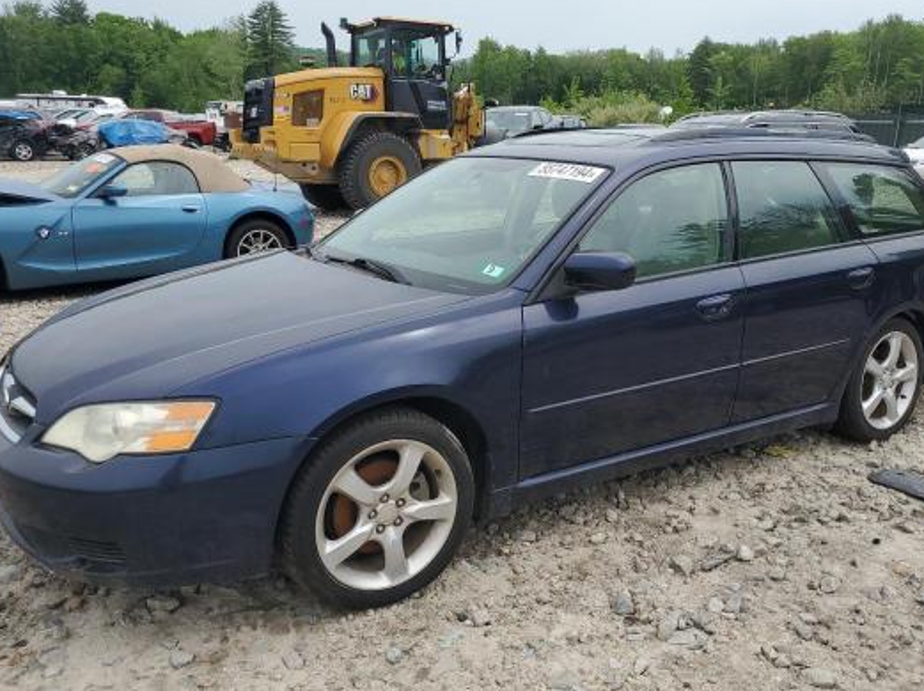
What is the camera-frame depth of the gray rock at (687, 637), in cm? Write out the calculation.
Edges: (669, 637), (707, 641)
Physical size parallel to the image plane ≈ 12.5 cm
Size in pixels = √((707 - 669)² + (641 - 637)²) = 38 px
Focal length ≈ 890 px
Depth = focal length · physical size / size in pixels = 890 · 12.5 / 38 = 292.8 cm
